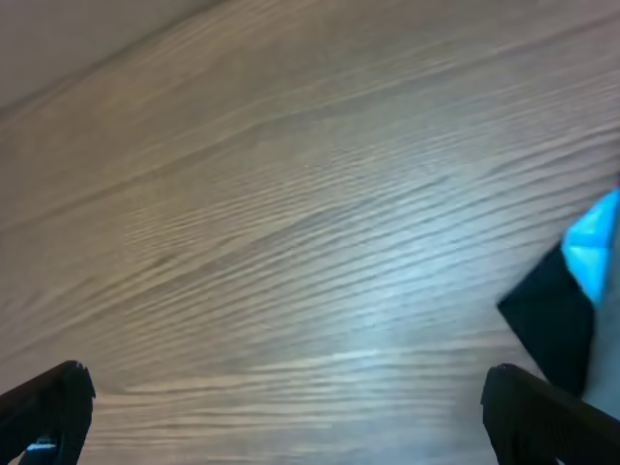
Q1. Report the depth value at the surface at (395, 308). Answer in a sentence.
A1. I'd estimate 13.2 inches.

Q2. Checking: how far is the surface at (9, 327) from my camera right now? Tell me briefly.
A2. Roughly 18.4 inches from the viewpoint.

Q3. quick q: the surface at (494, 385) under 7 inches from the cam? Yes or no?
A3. yes

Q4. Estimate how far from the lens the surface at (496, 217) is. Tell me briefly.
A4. Looks like 12.7 inches.

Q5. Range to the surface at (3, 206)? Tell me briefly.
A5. 19.8 inches or so.

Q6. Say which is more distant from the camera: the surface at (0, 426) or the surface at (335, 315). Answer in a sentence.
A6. My answer is the surface at (335, 315).

